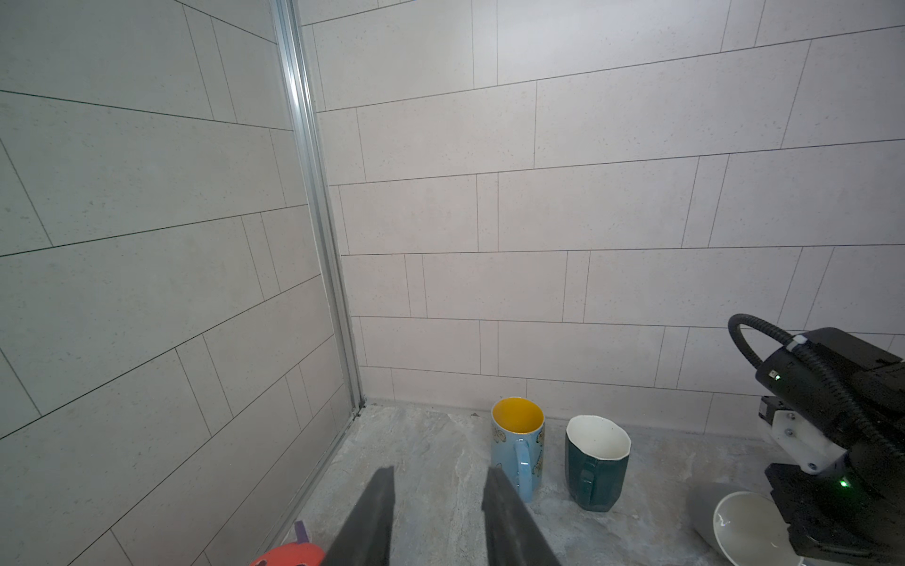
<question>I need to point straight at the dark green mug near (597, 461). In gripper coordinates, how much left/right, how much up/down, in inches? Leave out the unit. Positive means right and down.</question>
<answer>8.6, 11.1</answer>
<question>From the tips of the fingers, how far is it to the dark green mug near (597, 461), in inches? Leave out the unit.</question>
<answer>16.6</answer>
